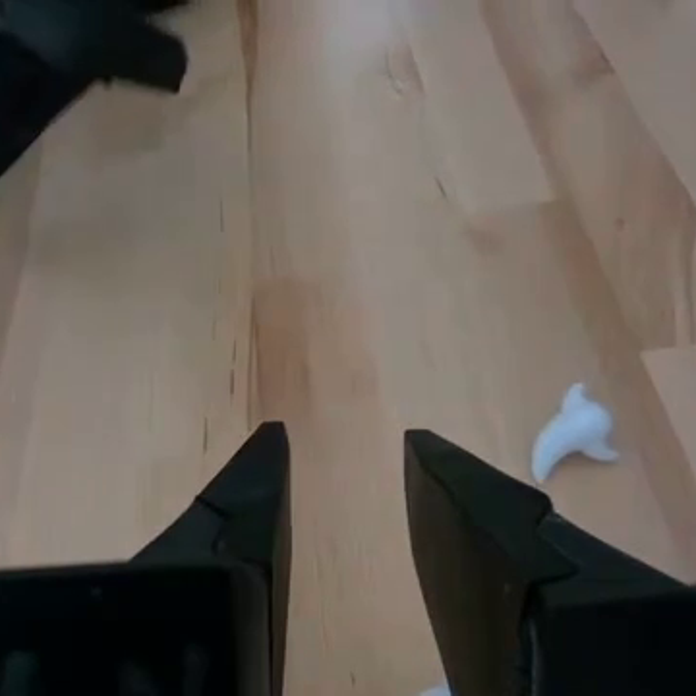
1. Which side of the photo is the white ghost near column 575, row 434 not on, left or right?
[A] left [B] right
[A] left
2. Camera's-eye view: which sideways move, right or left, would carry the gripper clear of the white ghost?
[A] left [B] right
[A] left
